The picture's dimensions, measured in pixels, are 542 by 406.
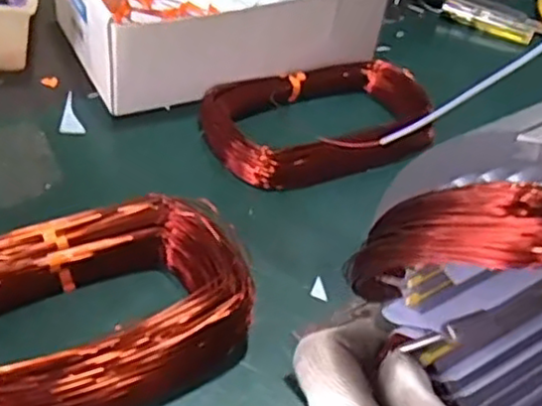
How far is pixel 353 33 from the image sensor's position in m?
0.580

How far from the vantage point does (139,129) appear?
1.709 ft

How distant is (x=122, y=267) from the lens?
0.410 meters

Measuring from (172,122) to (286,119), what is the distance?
0.094 meters

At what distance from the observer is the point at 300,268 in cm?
43.2

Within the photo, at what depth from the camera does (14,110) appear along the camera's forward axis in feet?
1.692

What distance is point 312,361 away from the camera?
10.37 inches

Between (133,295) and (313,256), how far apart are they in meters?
0.115

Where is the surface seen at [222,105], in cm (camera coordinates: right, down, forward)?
(-3.8, -7.4, 52.4)

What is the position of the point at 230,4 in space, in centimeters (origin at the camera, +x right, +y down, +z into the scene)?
(-3.5, -16.5, 57.9)

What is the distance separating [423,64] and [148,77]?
0.898ft

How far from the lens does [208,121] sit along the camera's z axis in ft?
1.692

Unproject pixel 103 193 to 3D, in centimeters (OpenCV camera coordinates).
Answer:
(-11.6, -0.7, 46.3)

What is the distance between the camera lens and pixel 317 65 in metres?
0.581

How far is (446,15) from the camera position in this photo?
71.1 centimetres
